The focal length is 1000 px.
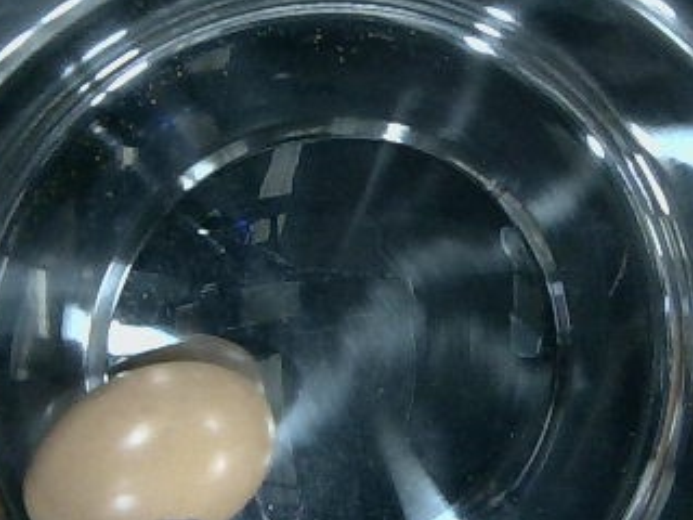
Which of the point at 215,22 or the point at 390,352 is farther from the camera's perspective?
the point at 390,352

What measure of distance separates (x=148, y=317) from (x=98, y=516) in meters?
0.055

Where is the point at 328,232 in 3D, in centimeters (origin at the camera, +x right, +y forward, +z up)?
(-0.5, 28.9, 0.8)

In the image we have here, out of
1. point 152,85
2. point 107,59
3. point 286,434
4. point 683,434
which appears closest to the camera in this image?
point 107,59

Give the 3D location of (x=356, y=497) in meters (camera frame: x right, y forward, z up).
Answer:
(0.003, 0.301, -0.069)

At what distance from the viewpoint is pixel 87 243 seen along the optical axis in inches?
10.70

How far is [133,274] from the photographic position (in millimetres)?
282

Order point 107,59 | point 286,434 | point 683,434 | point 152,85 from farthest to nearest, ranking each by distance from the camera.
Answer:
point 286,434 → point 683,434 → point 152,85 → point 107,59

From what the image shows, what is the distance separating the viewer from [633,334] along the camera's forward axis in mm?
285

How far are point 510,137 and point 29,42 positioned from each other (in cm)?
13.6

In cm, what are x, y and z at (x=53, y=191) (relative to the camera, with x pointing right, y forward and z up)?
(-7.3, 25.7, 1.7)

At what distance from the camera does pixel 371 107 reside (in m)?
0.276

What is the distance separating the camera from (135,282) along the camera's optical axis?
28.3cm

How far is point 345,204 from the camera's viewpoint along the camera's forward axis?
288 millimetres

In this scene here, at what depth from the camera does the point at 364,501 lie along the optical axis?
0.301m

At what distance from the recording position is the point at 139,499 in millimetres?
260

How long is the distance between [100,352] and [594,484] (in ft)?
0.477

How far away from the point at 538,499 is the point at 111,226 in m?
0.147

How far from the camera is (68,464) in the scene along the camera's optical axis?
0.864 ft

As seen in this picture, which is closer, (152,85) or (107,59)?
(107,59)

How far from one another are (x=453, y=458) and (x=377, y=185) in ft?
0.281

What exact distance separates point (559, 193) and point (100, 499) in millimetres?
146
